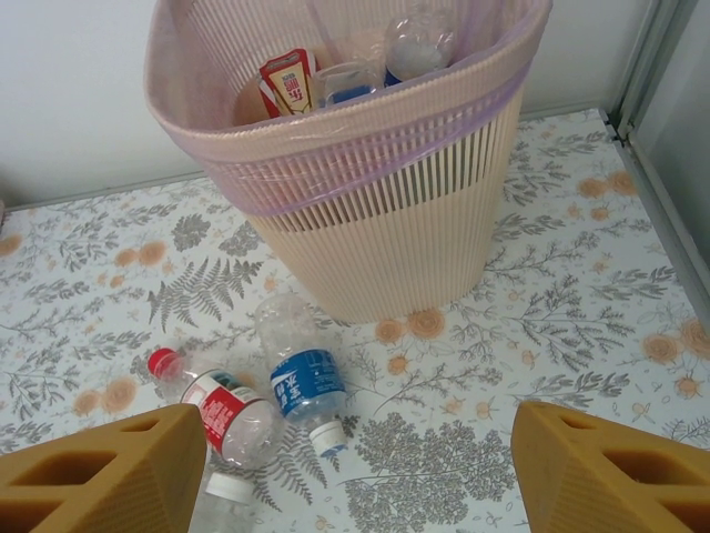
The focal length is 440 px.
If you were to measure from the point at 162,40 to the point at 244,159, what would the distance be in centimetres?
13.0

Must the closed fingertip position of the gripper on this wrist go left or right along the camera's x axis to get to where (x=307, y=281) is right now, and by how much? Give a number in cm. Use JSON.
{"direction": "left", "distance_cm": 4.4}

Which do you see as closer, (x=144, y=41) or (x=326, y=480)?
(x=326, y=480)

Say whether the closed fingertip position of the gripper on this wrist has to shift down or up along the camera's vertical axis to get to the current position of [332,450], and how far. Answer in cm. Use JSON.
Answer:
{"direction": "down", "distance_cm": 13.0}

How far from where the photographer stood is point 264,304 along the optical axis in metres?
0.45

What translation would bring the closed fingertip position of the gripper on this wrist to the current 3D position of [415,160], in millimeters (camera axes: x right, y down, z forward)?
(34, -96, 164)

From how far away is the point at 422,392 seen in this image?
0.43 metres

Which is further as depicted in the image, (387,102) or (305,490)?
(305,490)

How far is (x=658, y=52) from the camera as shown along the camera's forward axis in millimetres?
496

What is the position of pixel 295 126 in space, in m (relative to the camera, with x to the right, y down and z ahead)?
(-0.030, -0.070, 0.218)

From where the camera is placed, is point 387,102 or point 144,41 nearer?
point 387,102

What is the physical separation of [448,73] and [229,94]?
0.810 ft

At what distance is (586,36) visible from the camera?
54.0cm

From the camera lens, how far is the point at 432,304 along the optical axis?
1.547ft

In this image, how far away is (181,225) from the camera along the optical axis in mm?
617

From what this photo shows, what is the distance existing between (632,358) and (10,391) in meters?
0.70

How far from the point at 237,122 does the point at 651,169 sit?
48.9cm

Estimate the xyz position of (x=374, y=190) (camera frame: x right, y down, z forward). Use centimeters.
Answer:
(1.2, -4.8, 27.7)

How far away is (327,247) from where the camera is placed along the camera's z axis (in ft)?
1.09

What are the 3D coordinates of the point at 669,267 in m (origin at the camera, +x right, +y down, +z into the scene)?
(0.323, 0.002, 0.447)

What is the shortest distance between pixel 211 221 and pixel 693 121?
0.62 metres

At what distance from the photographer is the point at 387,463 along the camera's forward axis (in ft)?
1.33

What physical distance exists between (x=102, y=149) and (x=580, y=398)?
2.367ft

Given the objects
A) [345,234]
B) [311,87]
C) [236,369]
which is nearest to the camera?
[345,234]

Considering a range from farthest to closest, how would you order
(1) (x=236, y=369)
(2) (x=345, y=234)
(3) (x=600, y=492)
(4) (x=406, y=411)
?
(1) (x=236, y=369)
(4) (x=406, y=411)
(2) (x=345, y=234)
(3) (x=600, y=492)

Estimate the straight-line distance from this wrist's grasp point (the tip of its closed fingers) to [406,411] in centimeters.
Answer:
35.4

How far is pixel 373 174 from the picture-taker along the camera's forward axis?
0.857 ft
